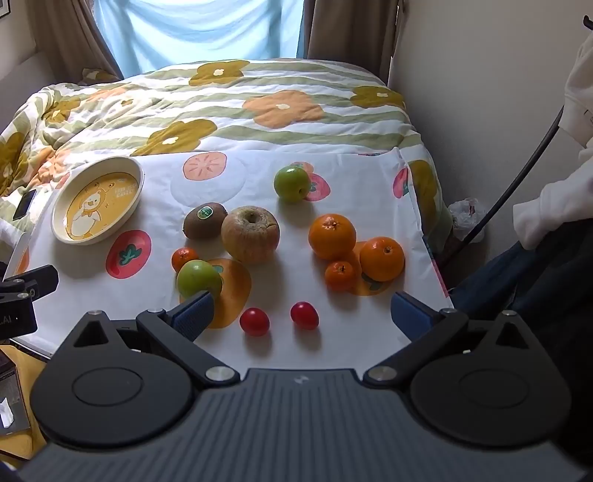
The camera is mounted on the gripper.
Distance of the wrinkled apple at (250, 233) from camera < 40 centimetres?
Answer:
Yes.
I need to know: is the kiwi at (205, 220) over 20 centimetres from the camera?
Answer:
Yes.
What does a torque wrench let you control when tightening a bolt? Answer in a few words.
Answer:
How tightly it is turned
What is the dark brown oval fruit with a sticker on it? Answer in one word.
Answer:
Kiwi
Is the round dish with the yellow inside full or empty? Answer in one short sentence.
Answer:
The dish is empty.
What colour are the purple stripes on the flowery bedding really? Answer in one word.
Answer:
Green
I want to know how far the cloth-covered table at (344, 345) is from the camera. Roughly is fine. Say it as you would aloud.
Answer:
Thirty centimetres.
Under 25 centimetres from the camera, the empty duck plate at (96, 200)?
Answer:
No.
